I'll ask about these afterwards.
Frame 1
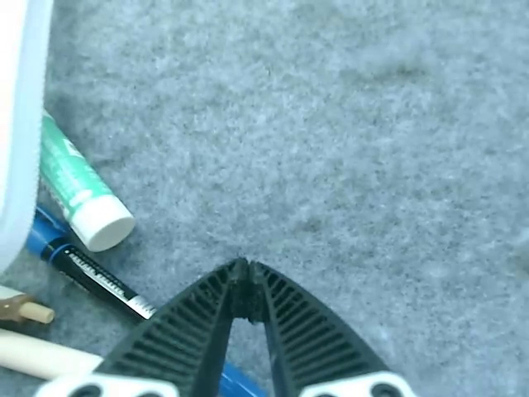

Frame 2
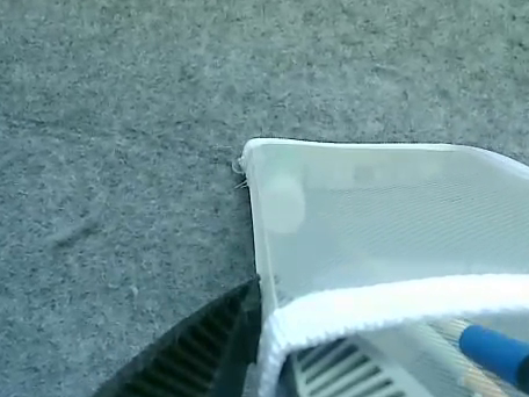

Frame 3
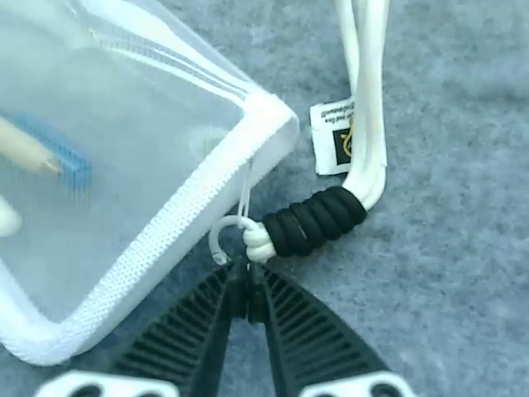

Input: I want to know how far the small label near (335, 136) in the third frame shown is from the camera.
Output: 14.4 centimetres
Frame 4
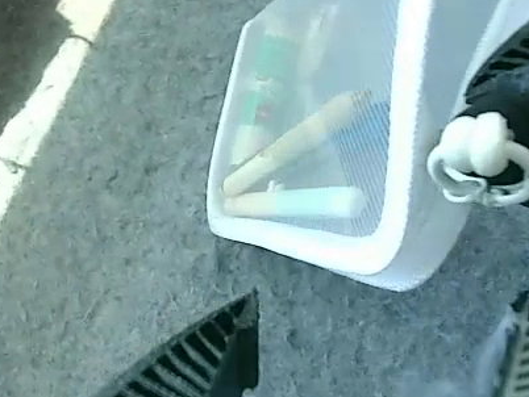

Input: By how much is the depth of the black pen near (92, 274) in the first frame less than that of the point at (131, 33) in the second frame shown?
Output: 16.8 centimetres
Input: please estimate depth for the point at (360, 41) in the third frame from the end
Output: 30.8 centimetres
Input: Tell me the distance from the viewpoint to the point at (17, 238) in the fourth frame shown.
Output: 40.0 centimetres
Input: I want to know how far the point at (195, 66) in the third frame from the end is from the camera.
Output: 30.6 centimetres
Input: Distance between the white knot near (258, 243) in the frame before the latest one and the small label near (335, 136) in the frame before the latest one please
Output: 5.2 centimetres
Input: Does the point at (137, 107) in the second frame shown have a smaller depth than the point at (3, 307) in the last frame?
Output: yep
